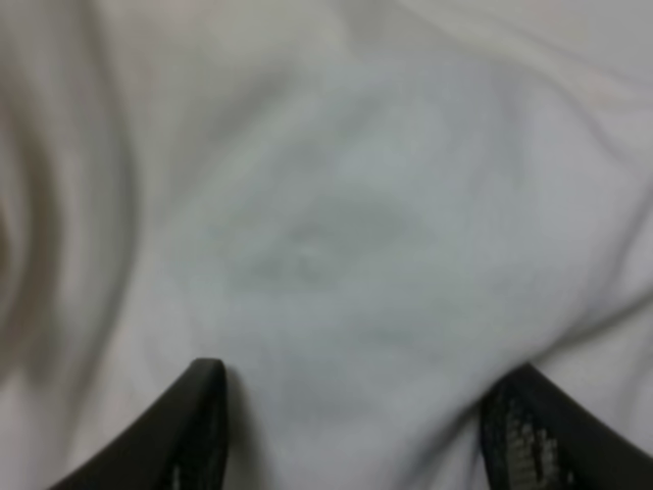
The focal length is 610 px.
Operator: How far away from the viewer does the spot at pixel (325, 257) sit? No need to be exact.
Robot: That's 14 cm.
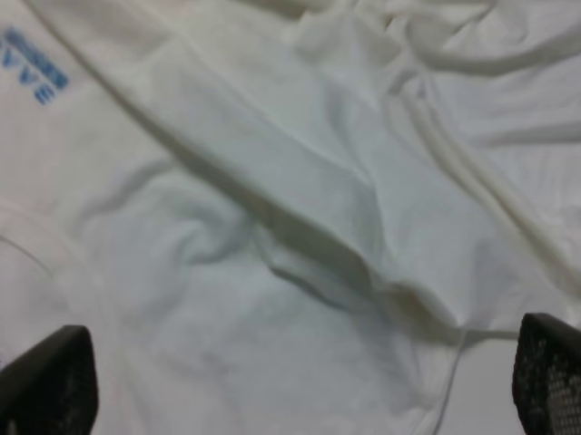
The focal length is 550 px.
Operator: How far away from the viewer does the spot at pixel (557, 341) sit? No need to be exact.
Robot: That's 10 cm.
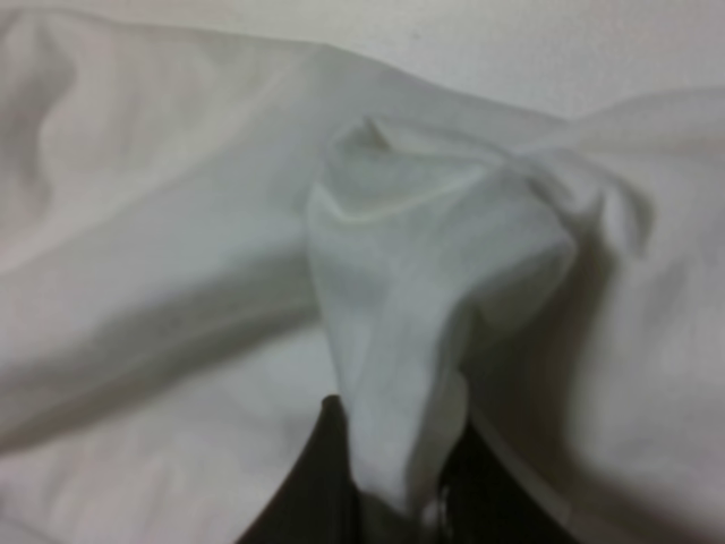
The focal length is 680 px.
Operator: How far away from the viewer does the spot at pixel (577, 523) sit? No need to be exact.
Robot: That's 16 cm.
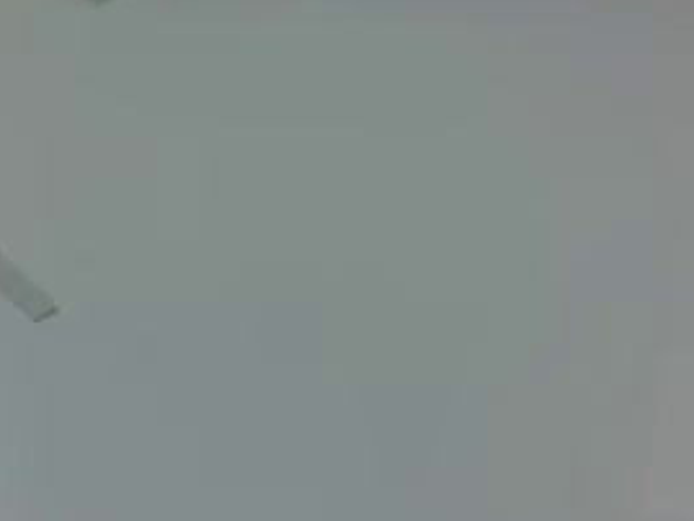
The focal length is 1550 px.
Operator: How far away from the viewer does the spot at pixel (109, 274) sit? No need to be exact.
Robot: That's 46 cm.
